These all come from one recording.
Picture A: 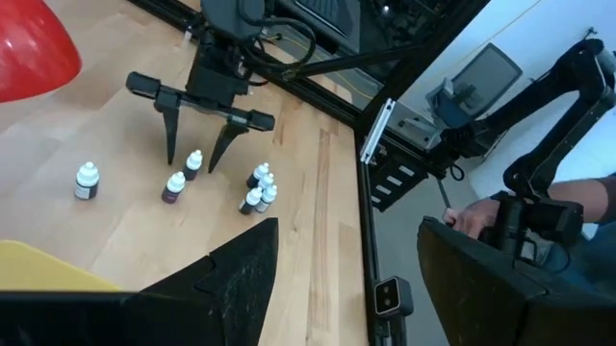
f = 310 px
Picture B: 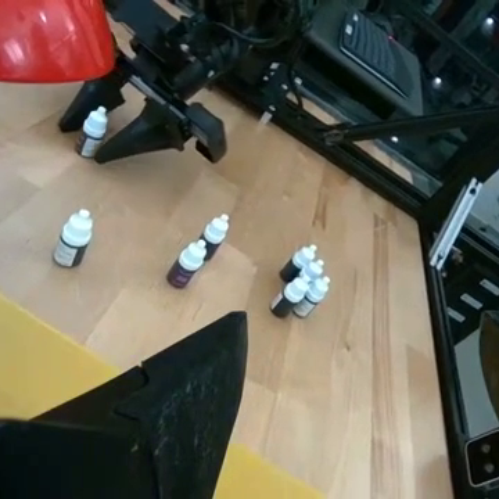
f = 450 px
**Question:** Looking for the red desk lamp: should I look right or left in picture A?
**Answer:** left

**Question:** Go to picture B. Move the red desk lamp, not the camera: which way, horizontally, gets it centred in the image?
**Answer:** right

